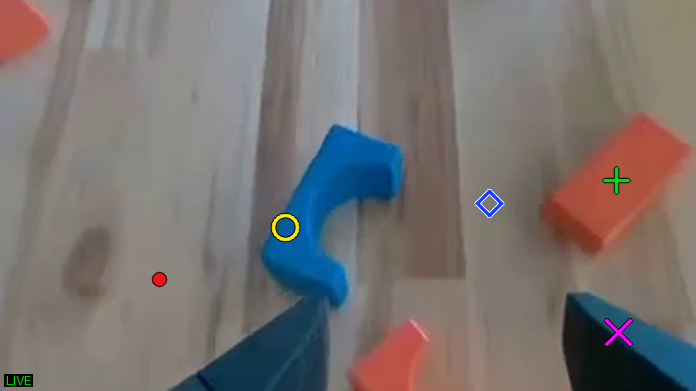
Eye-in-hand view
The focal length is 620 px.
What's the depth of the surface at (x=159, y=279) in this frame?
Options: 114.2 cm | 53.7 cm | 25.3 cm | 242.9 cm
25.3 cm
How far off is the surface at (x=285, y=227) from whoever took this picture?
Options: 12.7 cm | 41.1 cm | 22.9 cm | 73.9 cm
22.9 cm
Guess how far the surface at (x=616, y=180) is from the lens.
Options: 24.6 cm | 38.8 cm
24.6 cm
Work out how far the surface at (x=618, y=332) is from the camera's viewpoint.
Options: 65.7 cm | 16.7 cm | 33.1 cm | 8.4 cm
8.4 cm
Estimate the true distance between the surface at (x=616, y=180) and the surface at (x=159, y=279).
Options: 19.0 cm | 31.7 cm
19.0 cm
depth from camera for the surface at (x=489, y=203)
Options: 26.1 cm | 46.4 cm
26.1 cm
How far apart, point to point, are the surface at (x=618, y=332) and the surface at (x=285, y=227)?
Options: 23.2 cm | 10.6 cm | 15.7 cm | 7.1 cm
15.7 cm
